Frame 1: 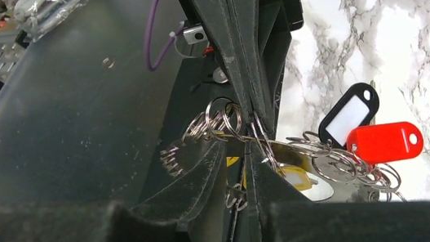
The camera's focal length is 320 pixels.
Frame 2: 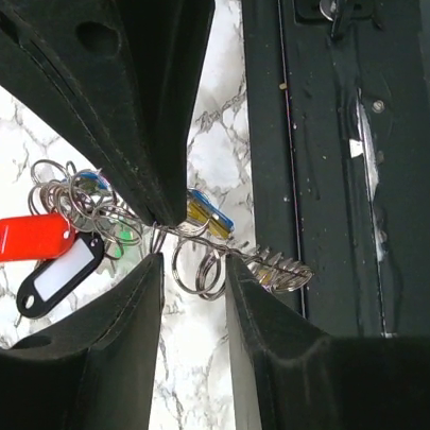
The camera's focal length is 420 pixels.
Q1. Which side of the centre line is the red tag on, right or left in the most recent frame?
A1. left

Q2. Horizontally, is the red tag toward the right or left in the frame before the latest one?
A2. right

